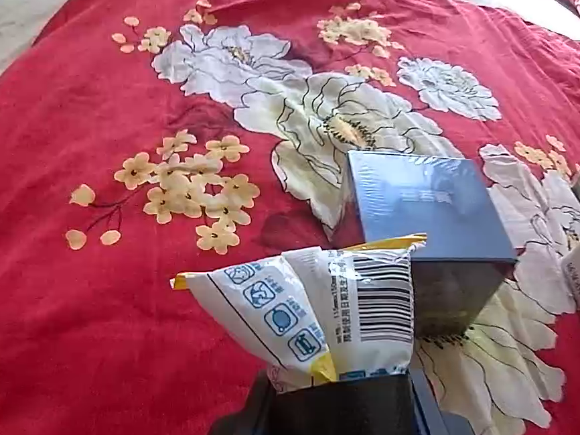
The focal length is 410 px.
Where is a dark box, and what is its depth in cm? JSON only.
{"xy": [393, 195], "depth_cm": 19.3}
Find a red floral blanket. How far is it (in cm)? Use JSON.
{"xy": [181, 119], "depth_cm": 26.7}
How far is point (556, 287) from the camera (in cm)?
25.6
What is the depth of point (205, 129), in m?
0.267
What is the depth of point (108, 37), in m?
0.297
